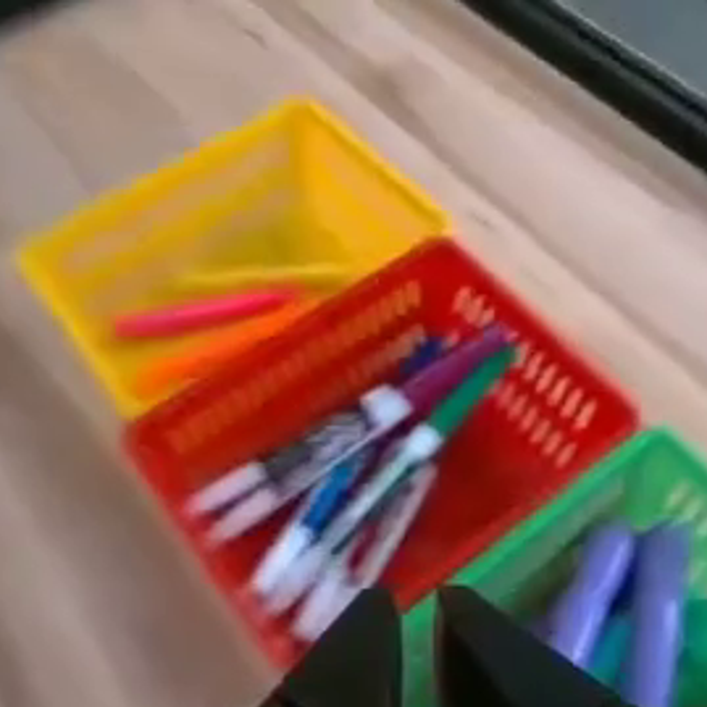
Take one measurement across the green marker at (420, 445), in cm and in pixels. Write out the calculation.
Actual size ≈ 10.3 cm
Edges: (320, 546), (513, 353)
Size in pixels = sqrt((513 - 320)^2 + (546 - 353)^2) = 273 px
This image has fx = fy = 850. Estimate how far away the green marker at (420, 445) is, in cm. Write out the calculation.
Depth = focal length * actual size / size in pixels = 850 * 10.3 / 273 = 32.1 cm
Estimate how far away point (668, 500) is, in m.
0.297
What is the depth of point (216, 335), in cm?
39.2
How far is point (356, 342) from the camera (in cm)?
34.6
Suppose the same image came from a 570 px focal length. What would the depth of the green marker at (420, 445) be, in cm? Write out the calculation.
Depth = focal length * actual size / size in pixels = 570 * 10.3 / 273 = 21.5 cm
